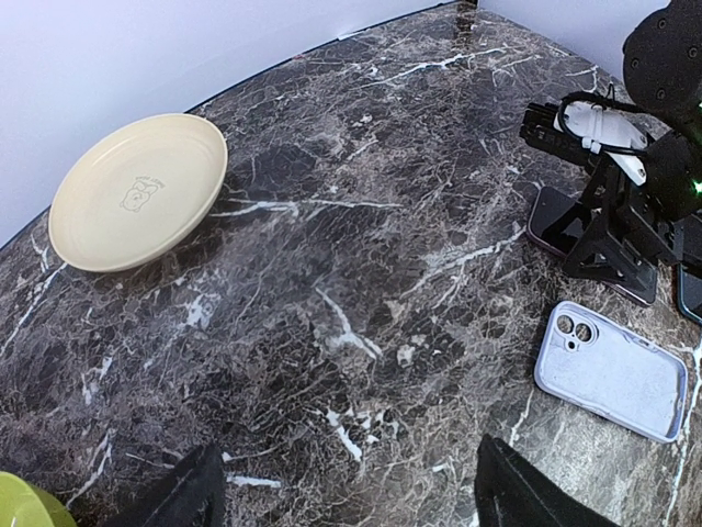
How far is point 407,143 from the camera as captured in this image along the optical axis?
366mm

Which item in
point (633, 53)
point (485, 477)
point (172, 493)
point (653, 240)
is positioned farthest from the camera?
point (653, 240)

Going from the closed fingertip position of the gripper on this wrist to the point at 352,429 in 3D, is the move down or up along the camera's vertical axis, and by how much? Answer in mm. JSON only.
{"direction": "down", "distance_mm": 54}

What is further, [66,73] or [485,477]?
[66,73]

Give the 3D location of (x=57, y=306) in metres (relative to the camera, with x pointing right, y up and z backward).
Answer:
(-0.265, -0.039, -0.280)

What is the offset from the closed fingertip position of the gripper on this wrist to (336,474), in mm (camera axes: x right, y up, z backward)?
(-6, -80, -124)

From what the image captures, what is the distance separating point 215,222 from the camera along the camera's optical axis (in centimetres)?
32.1

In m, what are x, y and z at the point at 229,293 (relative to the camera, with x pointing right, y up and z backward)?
(-0.087, -0.022, -0.285)

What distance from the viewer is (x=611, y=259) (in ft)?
0.692

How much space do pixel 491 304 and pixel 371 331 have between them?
9.6cm

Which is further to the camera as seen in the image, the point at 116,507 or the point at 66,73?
the point at 66,73

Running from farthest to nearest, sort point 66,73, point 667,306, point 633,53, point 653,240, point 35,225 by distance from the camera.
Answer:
point 35,225 → point 66,73 → point 667,306 → point 653,240 → point 633,53

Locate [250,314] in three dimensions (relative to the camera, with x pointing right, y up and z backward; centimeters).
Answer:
(-6.9, -3.7, -27.5)

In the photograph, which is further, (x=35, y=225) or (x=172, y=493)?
(x=35, y=225)

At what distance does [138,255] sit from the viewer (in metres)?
0.296

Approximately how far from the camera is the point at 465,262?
293 millimetres

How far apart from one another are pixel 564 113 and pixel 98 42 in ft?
1.456

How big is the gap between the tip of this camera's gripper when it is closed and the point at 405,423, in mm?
154

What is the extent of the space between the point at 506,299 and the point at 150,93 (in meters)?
0.447

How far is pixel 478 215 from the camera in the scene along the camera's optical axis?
0.318 m

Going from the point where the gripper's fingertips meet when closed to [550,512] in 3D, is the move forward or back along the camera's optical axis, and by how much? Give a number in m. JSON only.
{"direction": "back", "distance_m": 0.039}

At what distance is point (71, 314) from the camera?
0.276 metres

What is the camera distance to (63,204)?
0.313 meters

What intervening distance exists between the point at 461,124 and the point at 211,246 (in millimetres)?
290

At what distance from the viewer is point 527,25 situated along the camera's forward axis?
1.985 feet

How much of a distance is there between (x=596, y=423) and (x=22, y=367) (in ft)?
1.588

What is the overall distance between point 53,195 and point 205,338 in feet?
1.011
